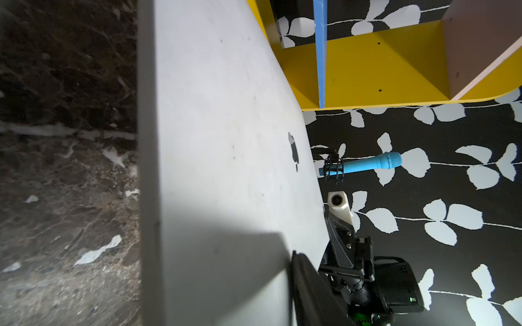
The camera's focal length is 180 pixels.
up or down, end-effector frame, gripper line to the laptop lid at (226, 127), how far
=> 6.8 cm up.
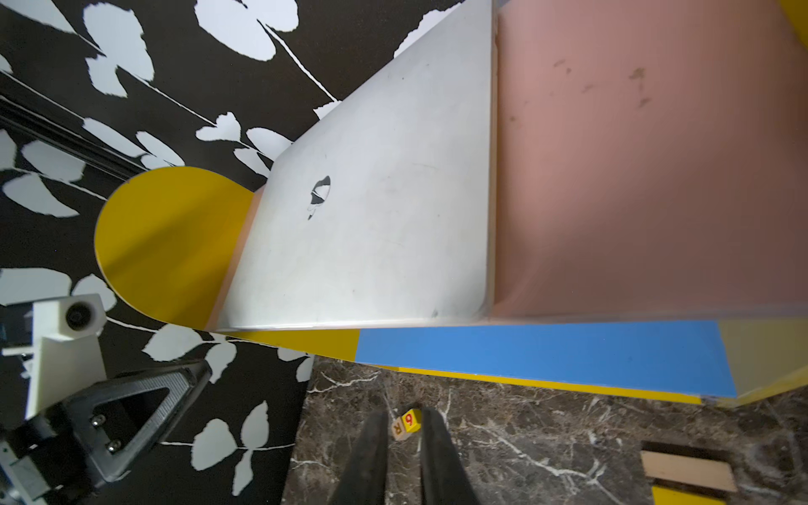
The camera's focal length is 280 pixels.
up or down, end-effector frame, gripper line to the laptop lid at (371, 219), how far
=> 2.8 cm up.
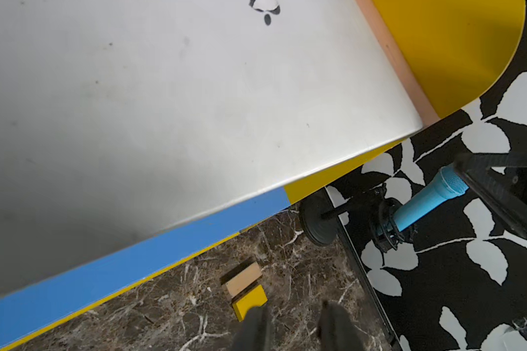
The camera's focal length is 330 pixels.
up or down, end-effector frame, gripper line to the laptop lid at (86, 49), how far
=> 6.0 cm up.
